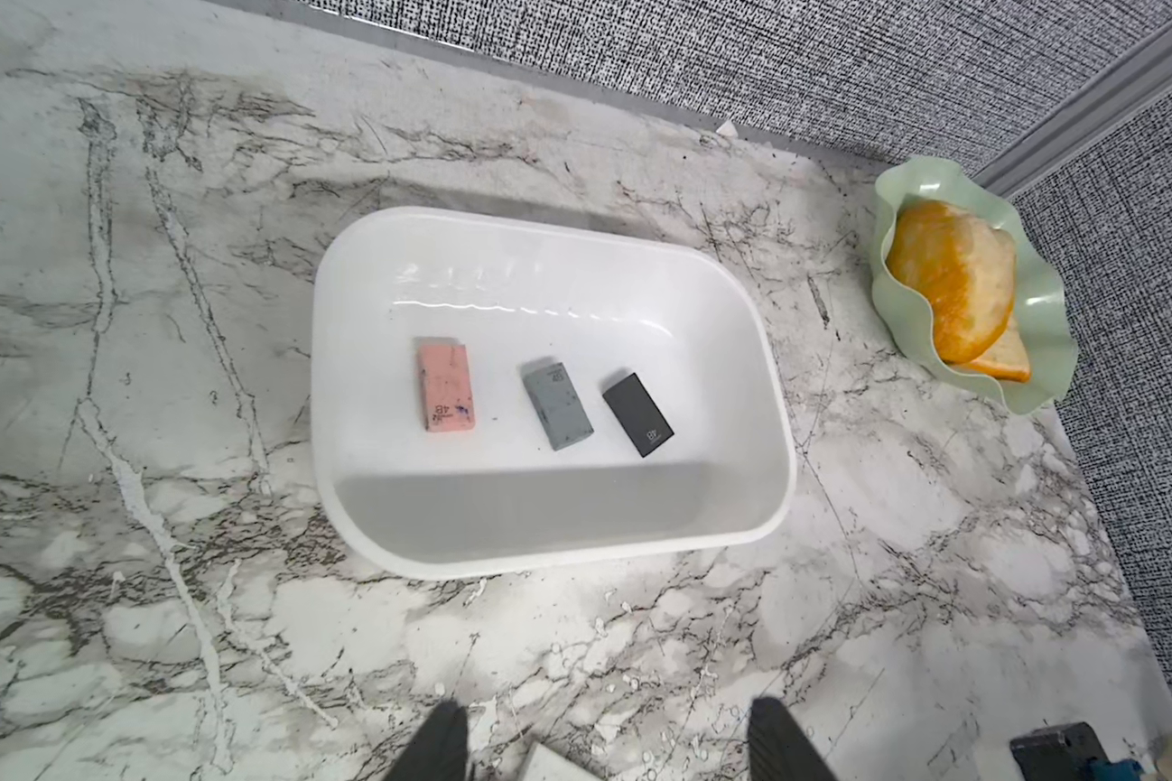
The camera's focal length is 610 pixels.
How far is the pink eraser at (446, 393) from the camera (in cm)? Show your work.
Physical span ≈ 4.5 cm
Edge pixels: (440, 343), (451, 431)
Span in pixels = √((451 − 440)² + (431 − 343)²) = 89 px
Depth = focal length × physical span ÷ span in pixels = 610 × 4.5 ÷ 89 = 30.8 cm
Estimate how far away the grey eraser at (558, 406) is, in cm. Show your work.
Physical span ≈ 4.3 cm
Edge pixels: (542, 369), (574, 442)
Span in pixels = √((574 − 542)² + (442 − 369)²) = 80 px
Depth = focal length × physical span ÷ span in pixels = 610 × 4.3 ÷ 80 = 32.8 cm
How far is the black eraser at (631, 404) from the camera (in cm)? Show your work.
Physical span ≈ 4.3 cm
Edge pixels: (617, 382), (658, 446)
Span in pixels = √((658 − 617)² + (446 − 382)²) = 76 px
Depth = focal length × physical span ÷ span in pixels = 610 × 4.3 ÷ 76 = 34.5 cm
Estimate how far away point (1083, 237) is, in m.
0.629
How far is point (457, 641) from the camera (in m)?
0.283
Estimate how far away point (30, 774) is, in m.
0.210
